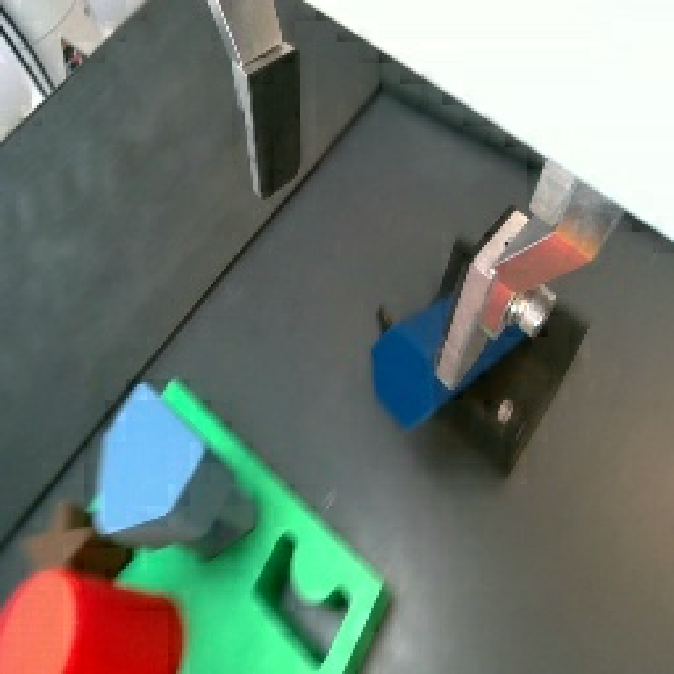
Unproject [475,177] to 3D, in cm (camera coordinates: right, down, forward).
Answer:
(15.7, -13.0, 44.0)

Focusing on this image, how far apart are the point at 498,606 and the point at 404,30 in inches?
11.86

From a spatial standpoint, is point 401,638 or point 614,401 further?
point 614,401

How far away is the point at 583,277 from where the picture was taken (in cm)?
36.7

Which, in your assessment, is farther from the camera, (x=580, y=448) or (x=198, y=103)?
(x=198, y=103)

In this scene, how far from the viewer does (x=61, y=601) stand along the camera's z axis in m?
0.21

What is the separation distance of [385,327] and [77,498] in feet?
1.11

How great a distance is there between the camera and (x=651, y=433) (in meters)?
0.31

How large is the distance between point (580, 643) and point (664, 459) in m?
0.12

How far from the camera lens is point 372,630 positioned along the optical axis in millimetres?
293

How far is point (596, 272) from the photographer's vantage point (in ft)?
1.20

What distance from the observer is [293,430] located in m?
0.38

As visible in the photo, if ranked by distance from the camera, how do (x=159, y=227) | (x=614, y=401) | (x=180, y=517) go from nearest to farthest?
(x=180, y=517)
(x=614, y=401)
(x=159, y=227)

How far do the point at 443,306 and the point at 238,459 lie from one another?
182 mm

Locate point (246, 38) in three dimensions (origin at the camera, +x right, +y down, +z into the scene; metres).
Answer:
(-0.026, -0.071, 0.128)

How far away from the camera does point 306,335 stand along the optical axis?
41.8 cm

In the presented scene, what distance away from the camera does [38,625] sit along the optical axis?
209 mm

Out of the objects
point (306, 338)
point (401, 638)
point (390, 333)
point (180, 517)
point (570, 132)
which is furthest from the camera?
point (306, 338)

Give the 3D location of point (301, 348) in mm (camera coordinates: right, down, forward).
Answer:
(-28, 7, 414)

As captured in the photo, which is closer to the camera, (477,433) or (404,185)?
(477,433)

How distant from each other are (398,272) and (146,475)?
10.99 inches

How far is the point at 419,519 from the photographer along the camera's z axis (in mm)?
326

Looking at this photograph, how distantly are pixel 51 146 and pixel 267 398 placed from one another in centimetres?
28.7
